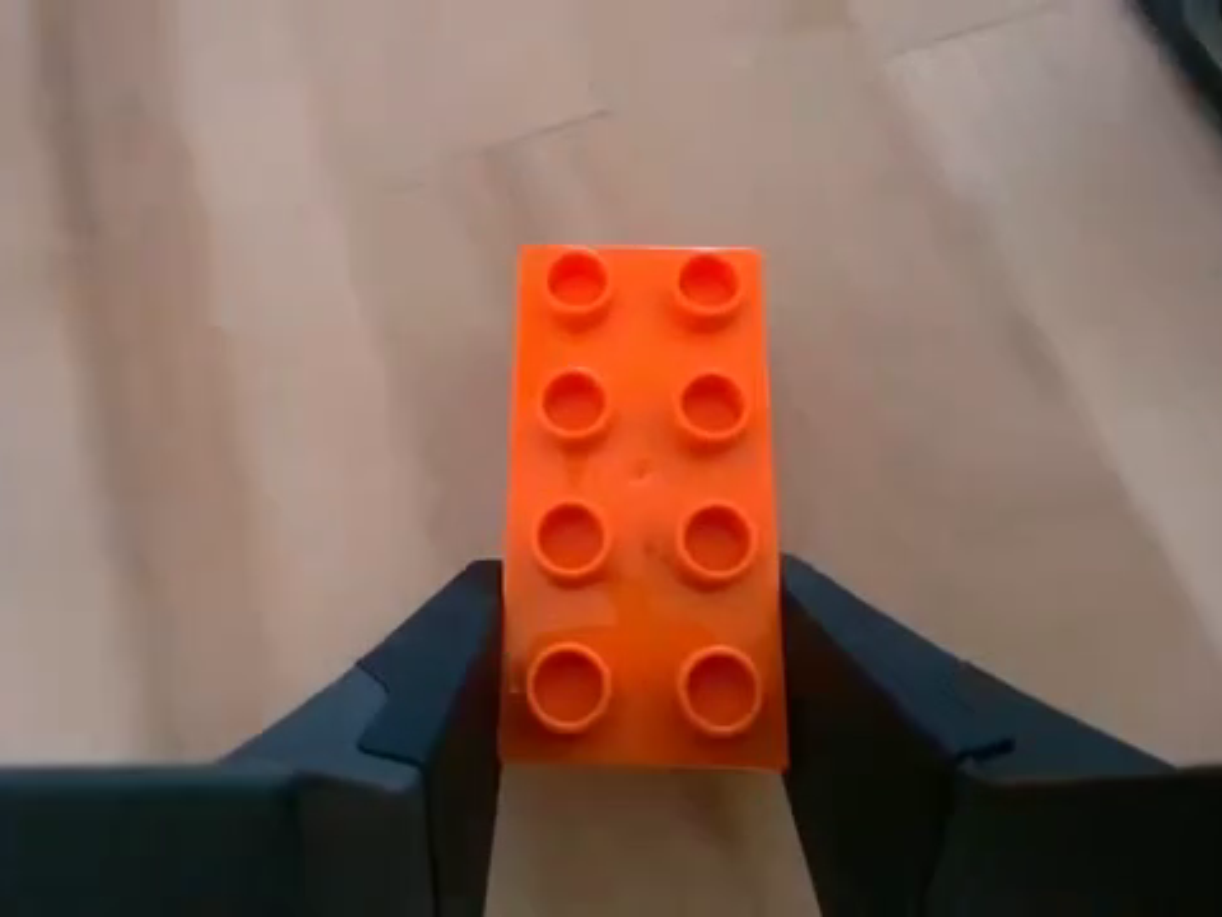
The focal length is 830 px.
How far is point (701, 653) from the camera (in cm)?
8.8
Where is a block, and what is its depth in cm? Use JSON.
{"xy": [642, 485], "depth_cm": 9.8}
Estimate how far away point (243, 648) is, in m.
0.116
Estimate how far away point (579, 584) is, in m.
0.094
